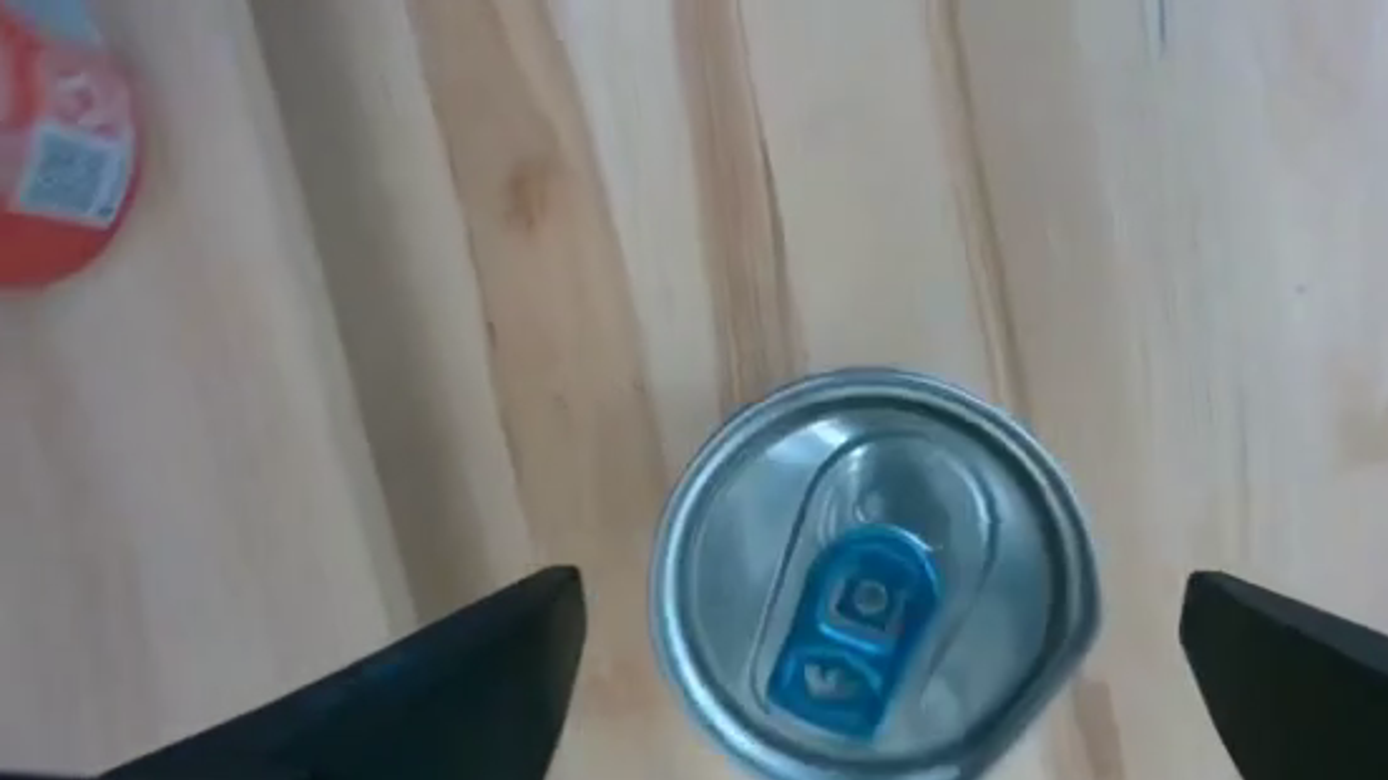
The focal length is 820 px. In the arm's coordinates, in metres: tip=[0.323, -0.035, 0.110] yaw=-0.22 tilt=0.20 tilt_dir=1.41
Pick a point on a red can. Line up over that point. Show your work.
Red can: at (69, 134)
Where the gripper would land: (855, 464)
Offset right in the picture ≈ -0.151 m
Offset up in the picture ≈ 0.075 m
Picture right, in the arm's axes = (cos(yaw), sin(yaw)) = (cos(-0.22), sin(-0.22)) = (0.976, -0.218)
Picture up, in the arm's axes = (-sin(yaw), cos(yaw)) = (0.218, 0.976)
Move = offset right * picture right + offset up * picture up = -0.151 * (0.976, -0.218) + 0.075 * (0.218, 0.976) = (-0.131, 0.106) m
Goal = tip + move = (0.323, -0.035) + (-0.131, 0.106) = (0.192, 0.071) m
Distance to move = sqrt((-0.131)^2 + 0.106^2) = 0.169 m
Lined up before moving (within 0.02 m)? 0.169 >= 0.02, so no
